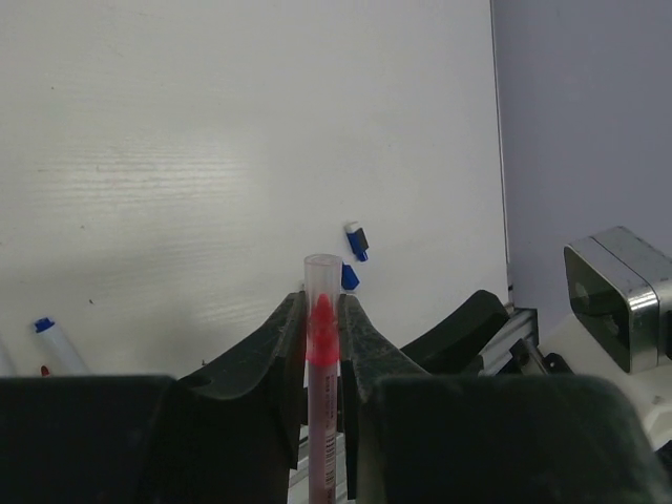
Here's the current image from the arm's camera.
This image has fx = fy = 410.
In this image, the depth of point (460, 468) is roughly 1 inch.
The Euclidean distance from point (509, 335) to point (179, 302) measures 22 inches.
The estimated depth of point (509, 335) from the camera is 26 inches.
